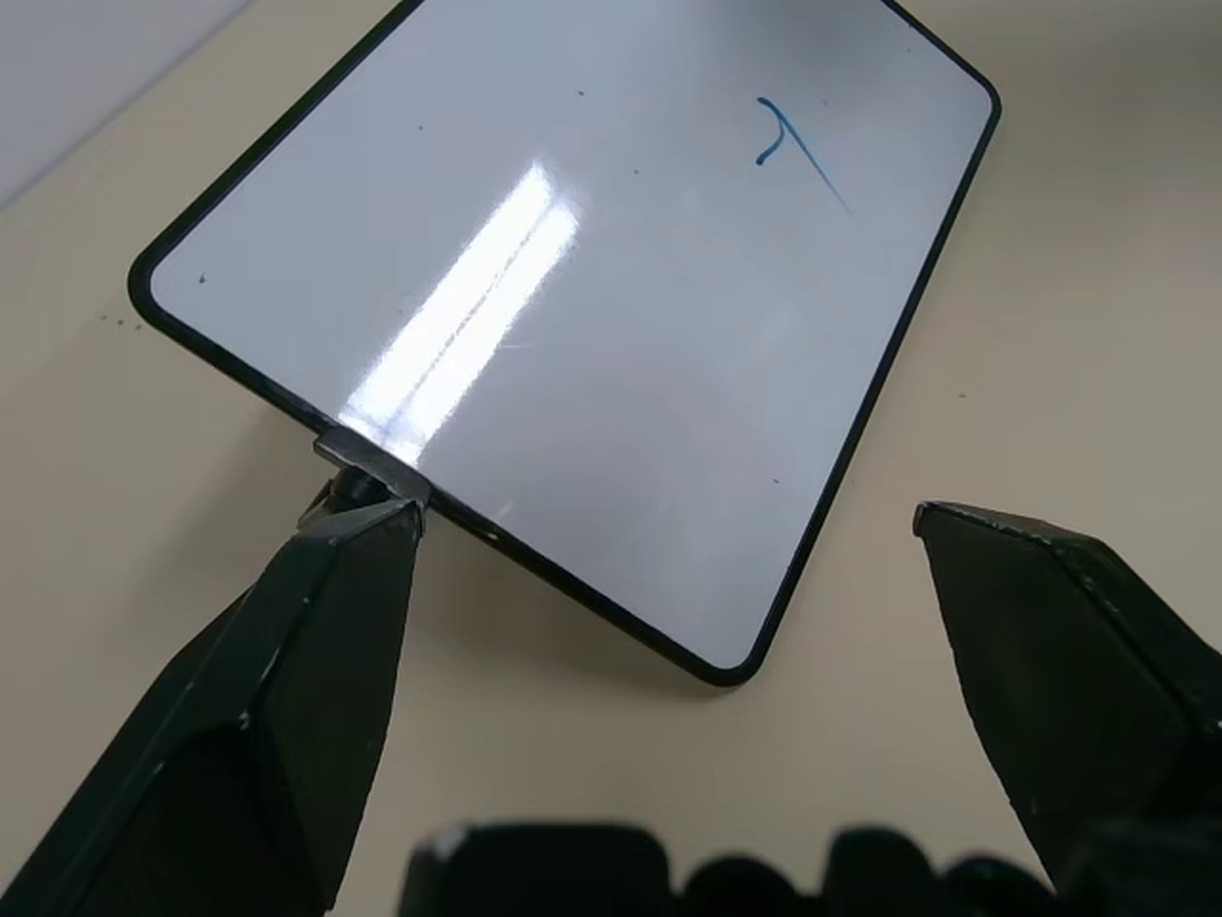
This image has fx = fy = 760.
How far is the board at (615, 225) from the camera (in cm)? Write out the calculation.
Physical span ≈ 18.5 cm
Opposite edges: (349, 54), (875, 391)
Span in pixels = sqrt((875 - 349)^2 + (391 - 54)^2) = 625 px
Distance = focal length * physical span / span in pixels = 760 * 18.5 / 625 = 22.5 cm
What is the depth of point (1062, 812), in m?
0.071
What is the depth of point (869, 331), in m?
0.253
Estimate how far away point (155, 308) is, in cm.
17.2
